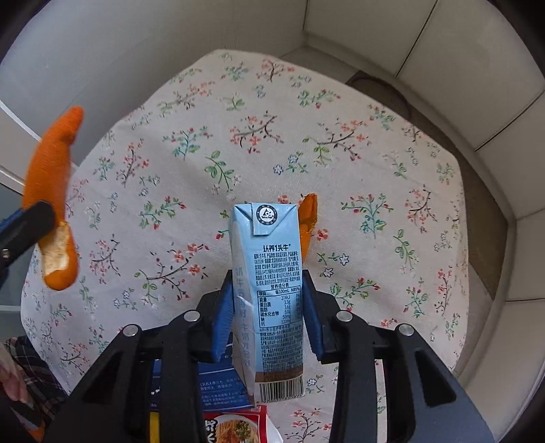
depth to the surface at 169,213 (inches) = 7.5
real distance the surface at 245,273 to the surface at 414,170 (inches) = 9.0
lens-to-surface at 399,230 distance (inches) = 7.3
